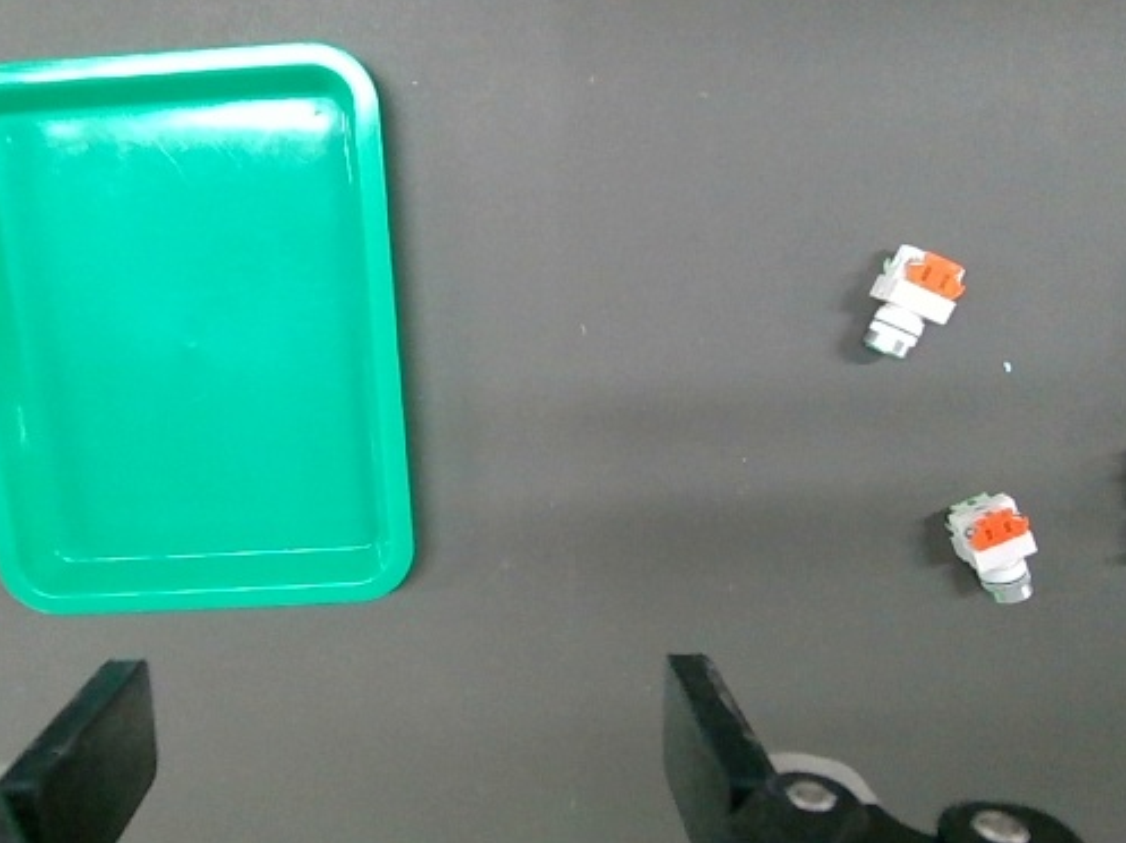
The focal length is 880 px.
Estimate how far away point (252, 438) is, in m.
0.554
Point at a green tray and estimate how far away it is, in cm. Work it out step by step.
Location: (384, 320)
Opposite edges: (144, 56), (188, 607)
Size in the image = √((188 − 144)² + (607 − 56)²) = 553 px
Actual size ≈ 33.1 cm
Distance = focal length × actual size / size in the image = 880 × 33.1 / 553 = 52.7 cm
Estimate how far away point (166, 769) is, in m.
0.608
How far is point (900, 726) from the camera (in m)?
0.589
